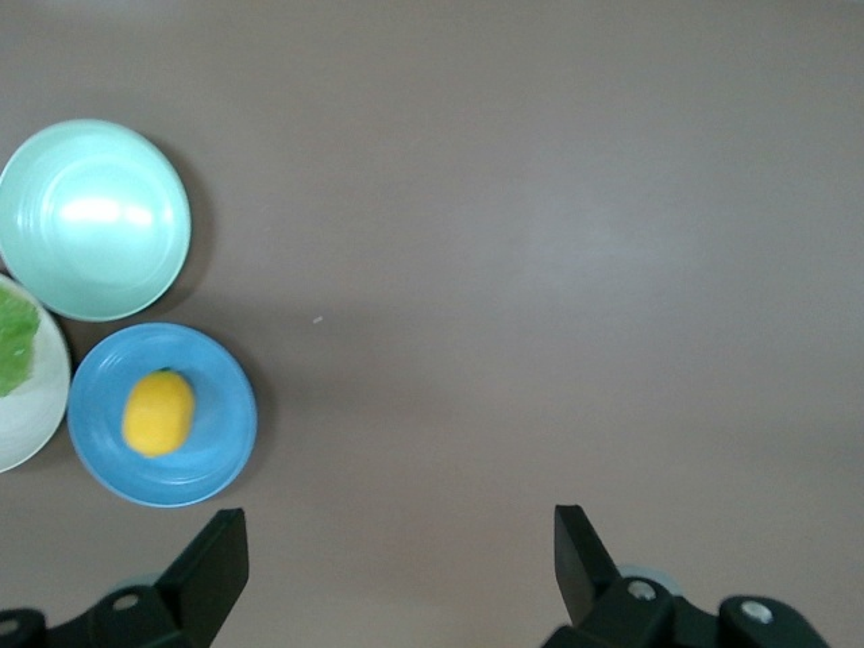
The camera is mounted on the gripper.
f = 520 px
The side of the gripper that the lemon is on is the left.
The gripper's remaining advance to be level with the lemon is 353 mm.
